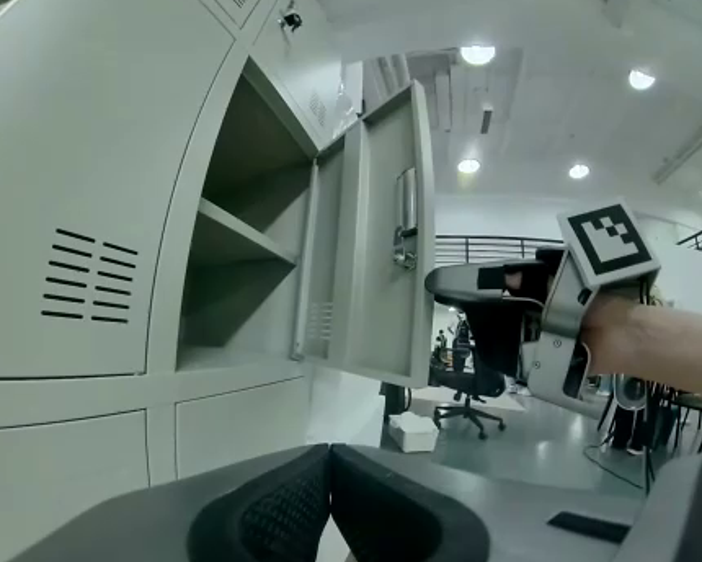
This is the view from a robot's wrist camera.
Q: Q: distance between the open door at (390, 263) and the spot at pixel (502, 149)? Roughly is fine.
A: 646 cm.
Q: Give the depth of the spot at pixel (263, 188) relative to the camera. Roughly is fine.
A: 60 cm.
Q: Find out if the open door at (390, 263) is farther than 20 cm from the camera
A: Yep.
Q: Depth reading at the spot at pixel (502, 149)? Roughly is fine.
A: 498 cm.
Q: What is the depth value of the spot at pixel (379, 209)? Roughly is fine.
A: 35 cm.
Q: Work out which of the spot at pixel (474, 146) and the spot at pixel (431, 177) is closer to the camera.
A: The spot at pixel (431, 177).
